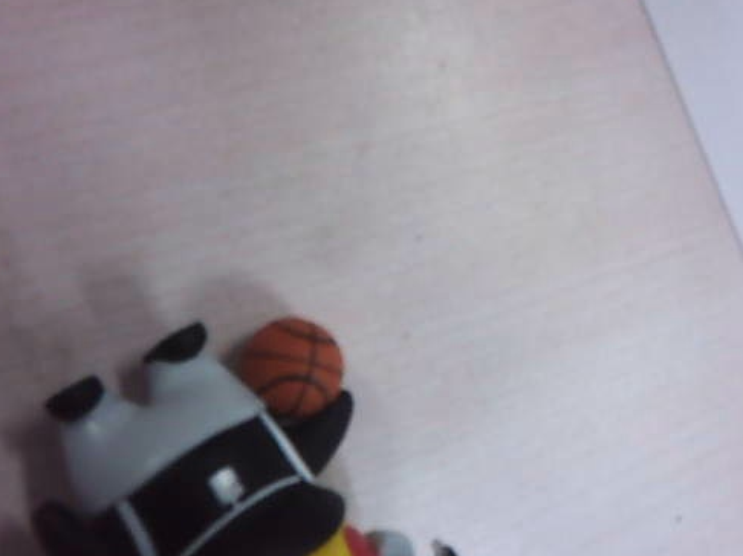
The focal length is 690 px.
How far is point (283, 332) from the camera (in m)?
0.100
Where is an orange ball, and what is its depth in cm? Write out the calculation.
Location: (292, 364)
Opposite edges: (262, 330), (328, 403)
Span in the image = sqrt((328 - 262)**2 + (403 - 330)**2) = 98 px
True span ~ 1.5 cm
Depth = focal length * true span / span in the image = 690 * 1.5 / 98 = 10.6 cm
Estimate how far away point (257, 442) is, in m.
0.087
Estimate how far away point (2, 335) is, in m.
0.095
